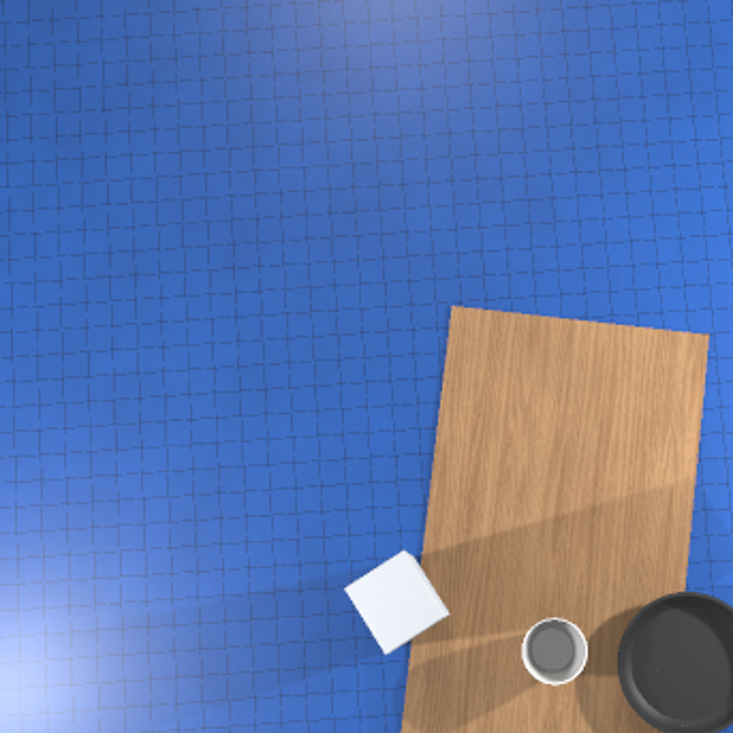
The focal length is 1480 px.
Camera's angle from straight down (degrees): 10
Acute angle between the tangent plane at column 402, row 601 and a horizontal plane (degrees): 0
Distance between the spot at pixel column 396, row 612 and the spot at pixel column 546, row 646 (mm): 197
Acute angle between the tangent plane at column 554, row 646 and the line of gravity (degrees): 90
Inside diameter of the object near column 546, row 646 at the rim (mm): 48
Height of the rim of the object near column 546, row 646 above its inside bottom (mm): 42
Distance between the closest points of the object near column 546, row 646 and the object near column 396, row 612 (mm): 61
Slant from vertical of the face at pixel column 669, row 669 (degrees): 90
